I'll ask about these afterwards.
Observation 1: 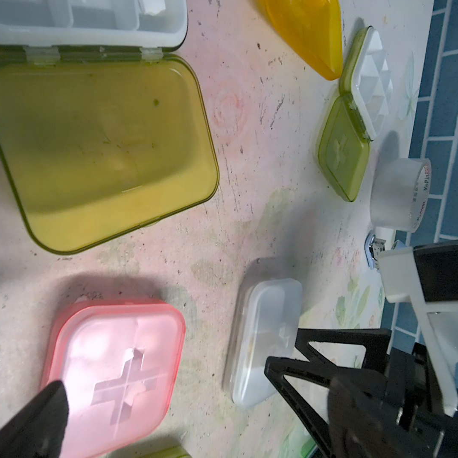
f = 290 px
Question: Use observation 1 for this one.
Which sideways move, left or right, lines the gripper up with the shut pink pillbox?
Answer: Left.

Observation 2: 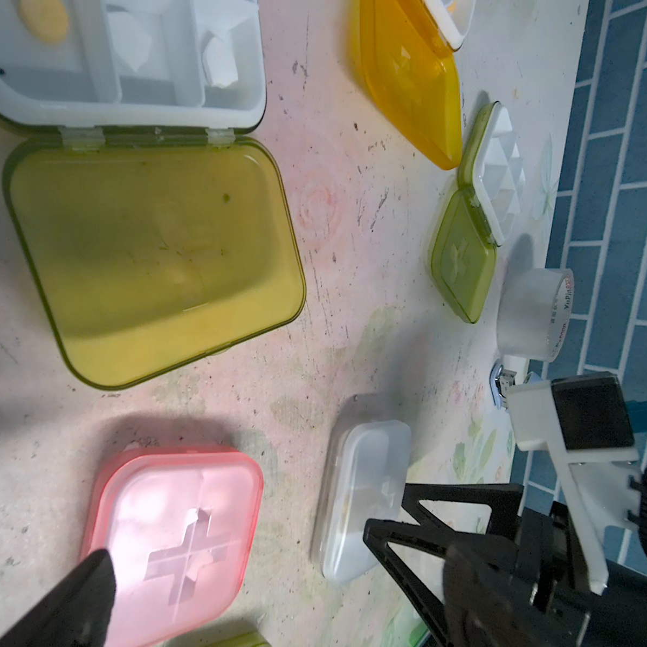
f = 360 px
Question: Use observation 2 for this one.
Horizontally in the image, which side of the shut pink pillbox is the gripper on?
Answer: Right.

